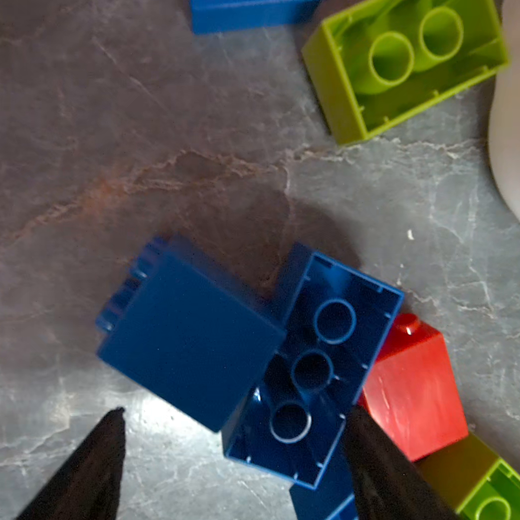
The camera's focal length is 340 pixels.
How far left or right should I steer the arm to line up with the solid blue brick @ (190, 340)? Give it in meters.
left 0.011
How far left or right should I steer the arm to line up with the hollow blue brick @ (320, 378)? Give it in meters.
right 0.027
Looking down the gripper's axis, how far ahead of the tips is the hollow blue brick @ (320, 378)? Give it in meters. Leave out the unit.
0.013
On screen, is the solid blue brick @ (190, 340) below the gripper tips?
no
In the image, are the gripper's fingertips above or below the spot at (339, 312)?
below
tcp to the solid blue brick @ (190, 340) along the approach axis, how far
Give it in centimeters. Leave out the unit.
0.5
